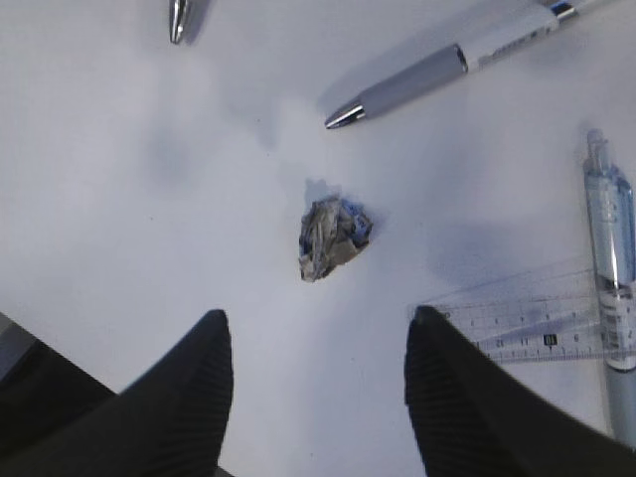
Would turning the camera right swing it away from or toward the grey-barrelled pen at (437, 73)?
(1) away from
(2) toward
2
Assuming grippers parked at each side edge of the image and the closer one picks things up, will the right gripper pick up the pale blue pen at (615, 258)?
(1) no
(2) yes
2
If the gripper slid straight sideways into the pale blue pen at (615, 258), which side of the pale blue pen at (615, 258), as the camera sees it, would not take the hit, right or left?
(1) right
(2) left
1
